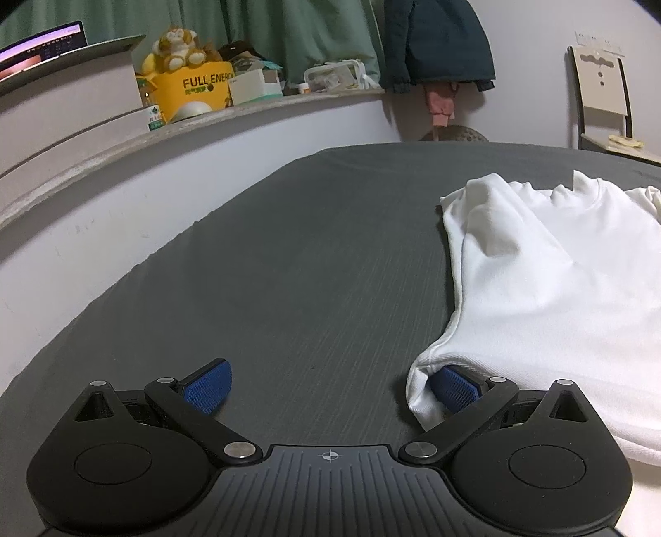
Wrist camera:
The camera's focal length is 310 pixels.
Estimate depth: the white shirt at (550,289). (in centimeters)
15.9 centimeters
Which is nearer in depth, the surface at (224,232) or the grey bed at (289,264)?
the grey bed at (289,264)
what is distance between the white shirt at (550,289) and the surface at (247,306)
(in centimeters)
20.7 centimeters
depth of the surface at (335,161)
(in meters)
0.555 meters
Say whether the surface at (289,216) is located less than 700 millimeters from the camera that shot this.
yes
